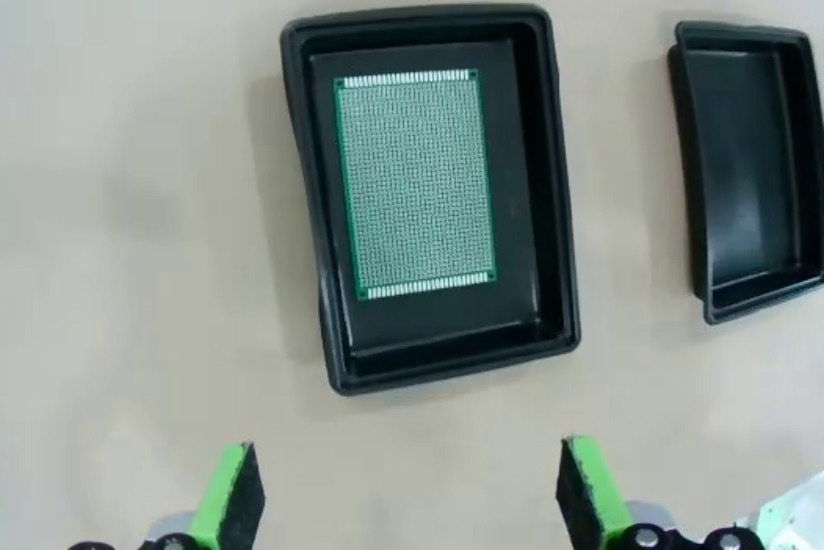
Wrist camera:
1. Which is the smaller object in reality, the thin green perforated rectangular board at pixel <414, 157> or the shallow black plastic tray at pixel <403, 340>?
The thin green perforated rectangular board.
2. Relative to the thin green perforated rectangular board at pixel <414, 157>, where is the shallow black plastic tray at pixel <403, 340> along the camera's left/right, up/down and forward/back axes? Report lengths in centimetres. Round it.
Left: 1 cm; down: 10 cm; forward: 2 cm.
